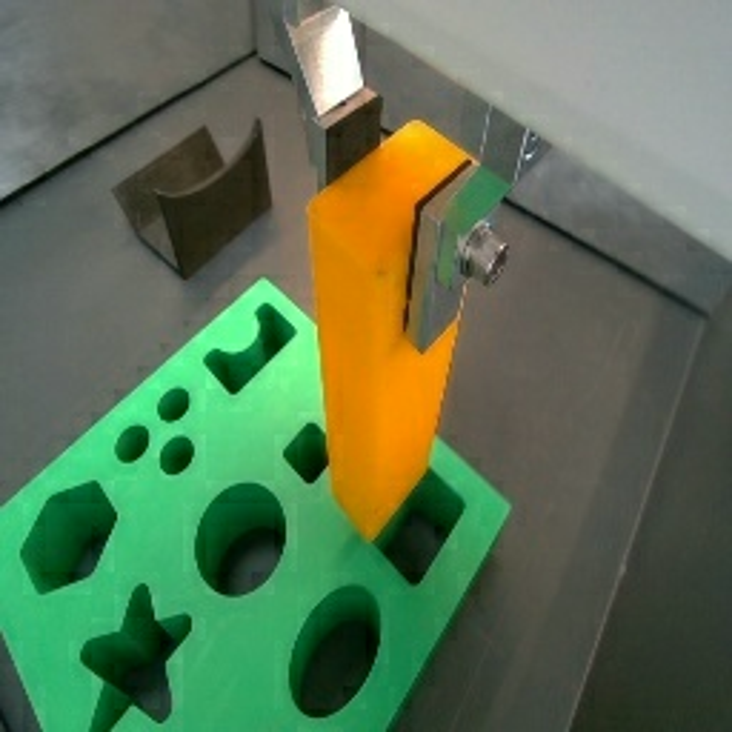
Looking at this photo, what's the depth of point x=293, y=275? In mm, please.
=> approx. 441mm
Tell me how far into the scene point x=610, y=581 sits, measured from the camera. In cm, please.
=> approx. 29.8cm
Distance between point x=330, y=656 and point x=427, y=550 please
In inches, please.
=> approx. 3.2in
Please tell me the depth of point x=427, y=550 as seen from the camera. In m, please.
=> approx. 0.307m
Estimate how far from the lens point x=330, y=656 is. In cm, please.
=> approx. 27.5cm
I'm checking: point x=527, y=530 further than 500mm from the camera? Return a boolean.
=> false
